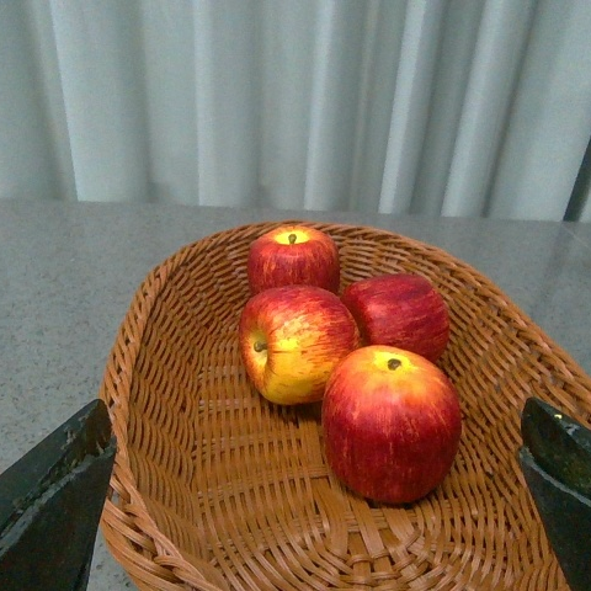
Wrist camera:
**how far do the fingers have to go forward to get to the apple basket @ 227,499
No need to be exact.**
roughly 8cm

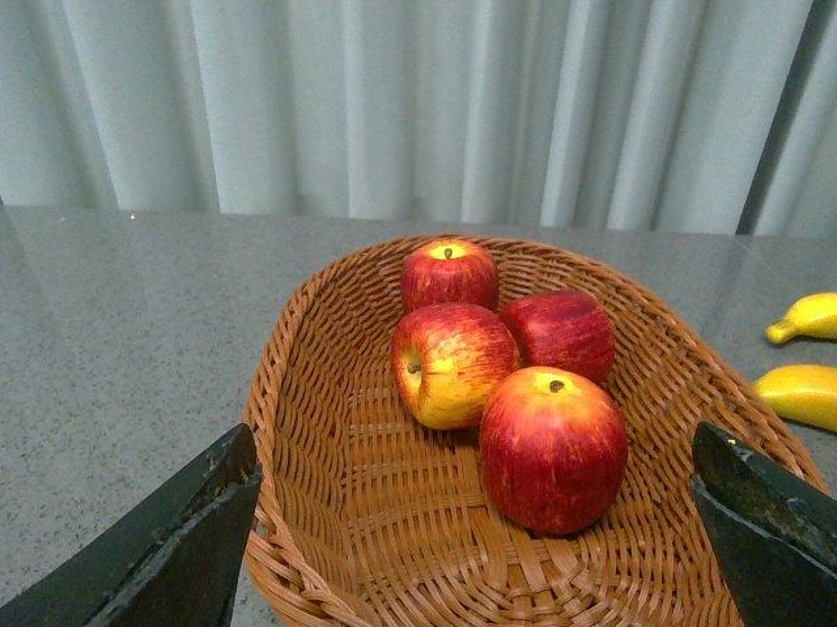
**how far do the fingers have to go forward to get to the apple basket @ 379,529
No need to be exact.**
roughly 8cm

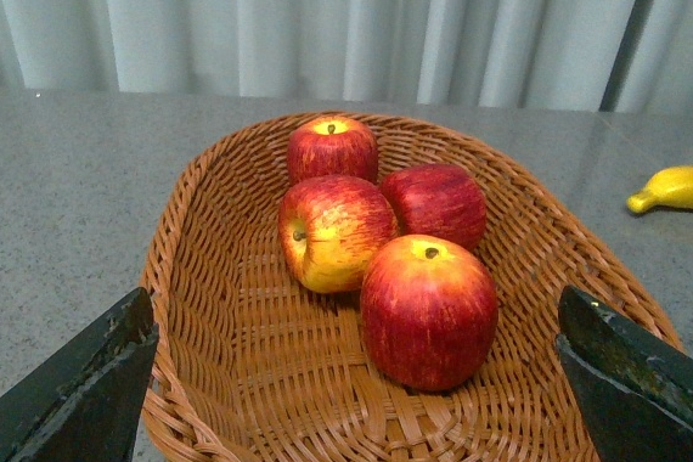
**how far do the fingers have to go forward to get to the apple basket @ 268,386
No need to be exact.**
roughly 8cm

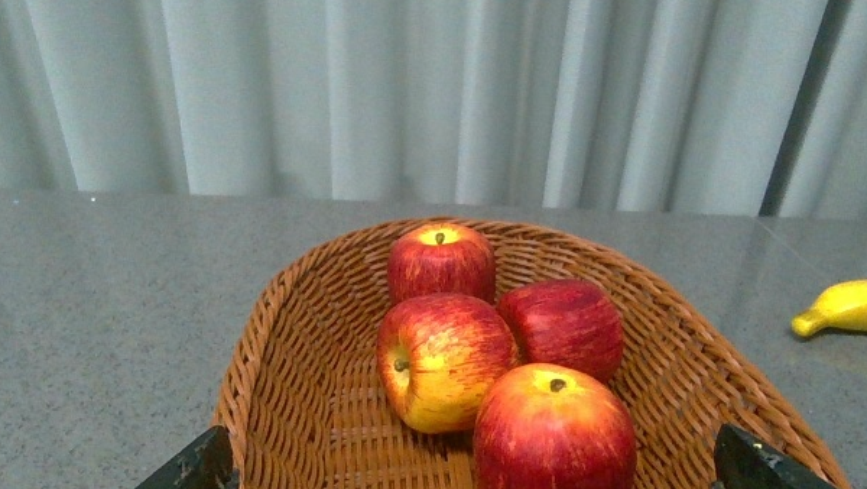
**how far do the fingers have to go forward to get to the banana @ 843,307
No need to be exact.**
roughly 28cm

